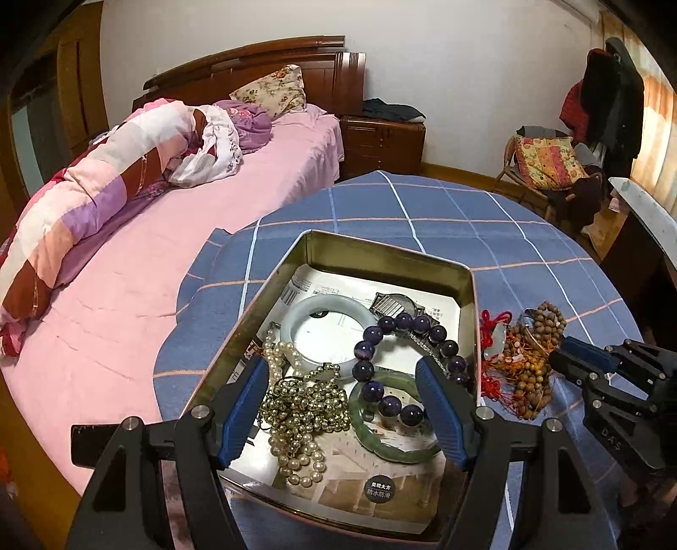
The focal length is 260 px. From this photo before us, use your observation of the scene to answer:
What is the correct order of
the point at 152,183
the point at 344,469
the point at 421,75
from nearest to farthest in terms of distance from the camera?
the point at 344,469 → the point at 152,183 → the point at 421,75

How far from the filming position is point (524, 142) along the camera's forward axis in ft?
3.359

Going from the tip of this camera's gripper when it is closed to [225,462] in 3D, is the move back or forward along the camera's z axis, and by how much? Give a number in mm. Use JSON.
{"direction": "back", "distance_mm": 71}

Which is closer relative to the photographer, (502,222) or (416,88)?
(502,222)

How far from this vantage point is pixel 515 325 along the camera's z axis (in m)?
0.211

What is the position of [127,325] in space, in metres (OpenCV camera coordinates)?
(-0.391, 0.061, 0.356)

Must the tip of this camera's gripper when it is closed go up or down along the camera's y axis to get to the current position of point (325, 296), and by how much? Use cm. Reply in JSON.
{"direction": "up", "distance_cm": 3.1}

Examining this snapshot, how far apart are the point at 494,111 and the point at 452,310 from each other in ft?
6.956

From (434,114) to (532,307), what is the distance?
1940mm

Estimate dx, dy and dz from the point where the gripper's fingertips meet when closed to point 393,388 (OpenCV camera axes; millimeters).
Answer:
(37, 33, 42)

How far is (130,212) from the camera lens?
591 mm

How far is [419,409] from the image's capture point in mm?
136

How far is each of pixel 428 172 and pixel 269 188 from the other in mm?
1610

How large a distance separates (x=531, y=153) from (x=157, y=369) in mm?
1681

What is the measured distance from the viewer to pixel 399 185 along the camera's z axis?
0.363 meters

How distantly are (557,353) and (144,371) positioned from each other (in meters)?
0.506

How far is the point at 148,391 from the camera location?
11.24 inches

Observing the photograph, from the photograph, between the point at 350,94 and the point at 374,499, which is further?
the point at 350,94

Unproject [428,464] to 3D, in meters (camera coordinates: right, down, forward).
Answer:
(0.055, 0.109, 0.132)

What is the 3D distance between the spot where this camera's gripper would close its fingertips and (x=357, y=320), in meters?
0.080

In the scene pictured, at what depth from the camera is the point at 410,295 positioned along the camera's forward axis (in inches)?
8.85

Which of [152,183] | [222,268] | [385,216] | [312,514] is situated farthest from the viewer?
[152,183]

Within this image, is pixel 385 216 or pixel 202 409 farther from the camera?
pixel 385 216

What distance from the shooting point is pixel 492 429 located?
0.062 metres

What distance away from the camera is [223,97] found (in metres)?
1.322

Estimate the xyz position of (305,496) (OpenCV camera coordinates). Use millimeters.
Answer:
(-21, 119, 116)

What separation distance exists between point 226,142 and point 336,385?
95.0cm
